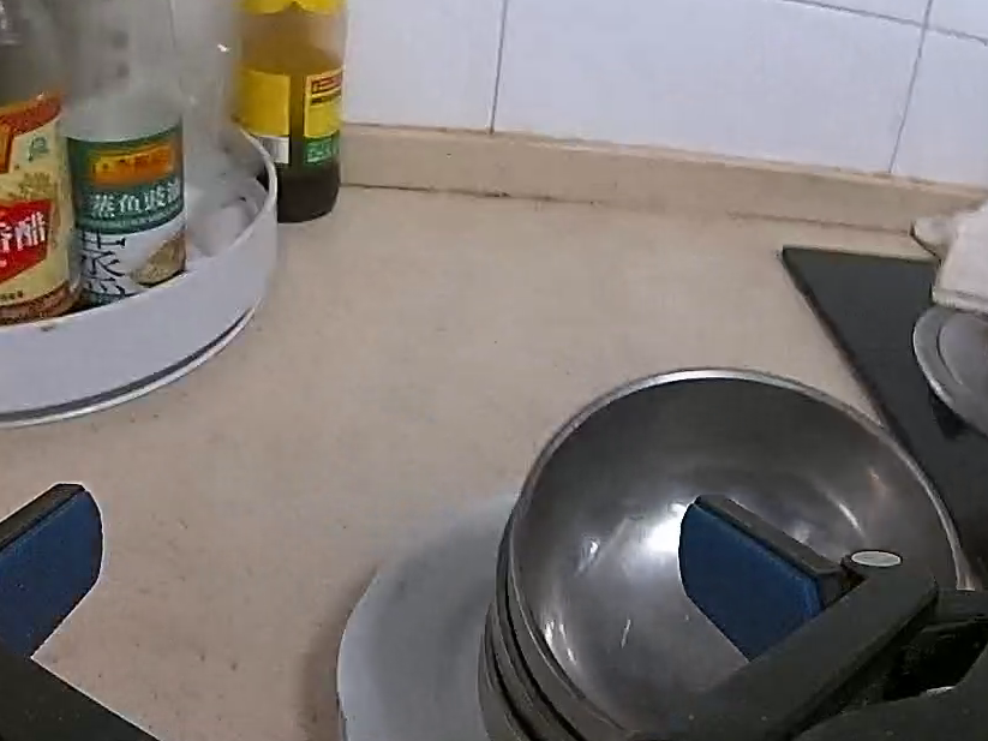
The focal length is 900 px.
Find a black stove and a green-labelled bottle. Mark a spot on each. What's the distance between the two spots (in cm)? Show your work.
Black stove: pixel (884, 339), depth: about 48.6 cm
Green-labelled bottle: pixel (293, 12), depth: about 50.1 cm
Difference in the image plane: about 40.3 cm
Depth difference = 50.1 - 48.6 = 1.5 cm
Total distance = sqrt(difference in the image plane^2 + depth difference^2) = sqrt(40.3^2 + 1.5^2) = 40.3 cm
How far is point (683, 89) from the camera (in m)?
0.605
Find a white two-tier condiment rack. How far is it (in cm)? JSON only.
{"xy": [19, 375], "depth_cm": 36.2}
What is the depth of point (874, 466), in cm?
20.8
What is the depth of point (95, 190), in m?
0.378
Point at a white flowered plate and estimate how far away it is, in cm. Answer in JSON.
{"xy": [417, 649], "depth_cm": 28.6}
